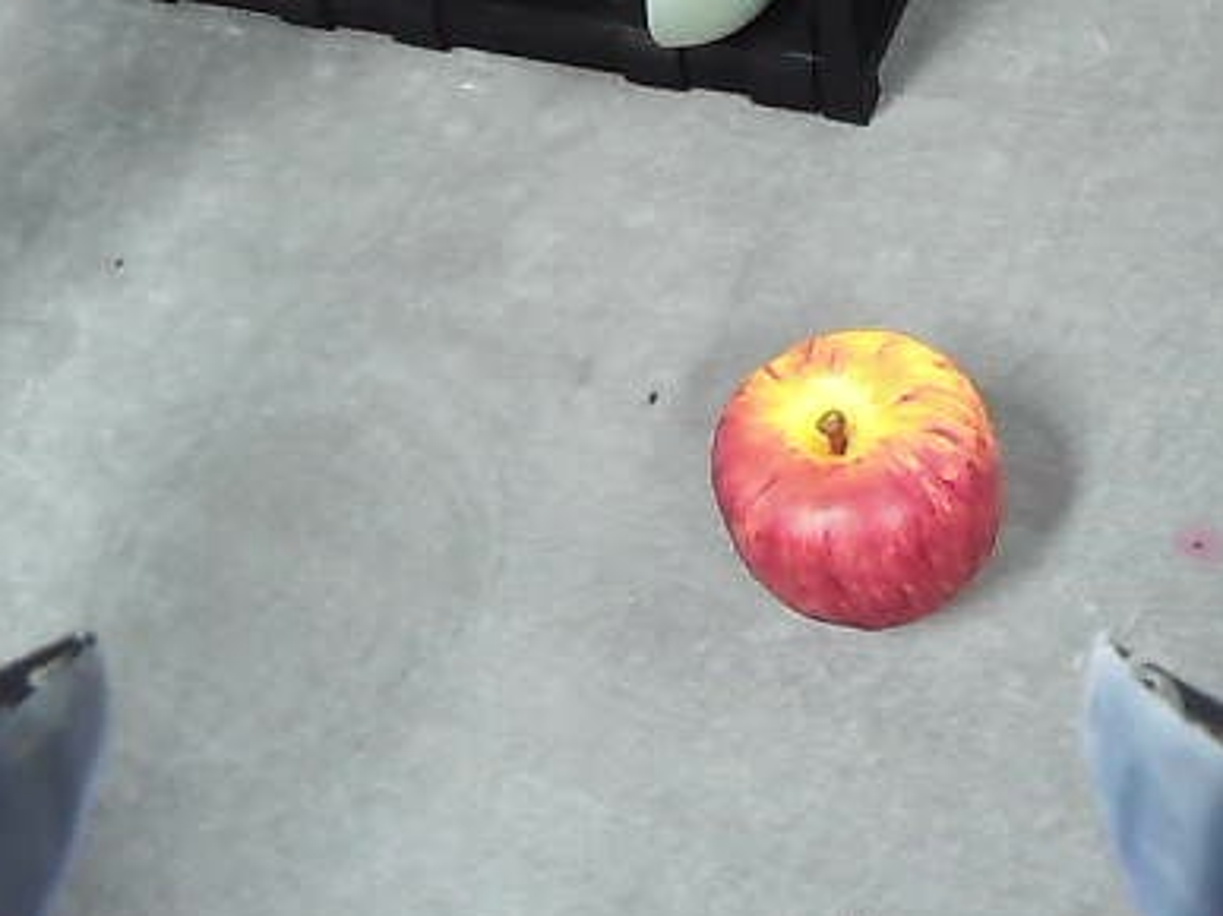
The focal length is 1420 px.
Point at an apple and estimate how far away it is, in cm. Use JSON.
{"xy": [851, 459], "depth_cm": 33.7}
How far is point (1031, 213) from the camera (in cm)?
43.3
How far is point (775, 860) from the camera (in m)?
0.355
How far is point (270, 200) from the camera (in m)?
0.515
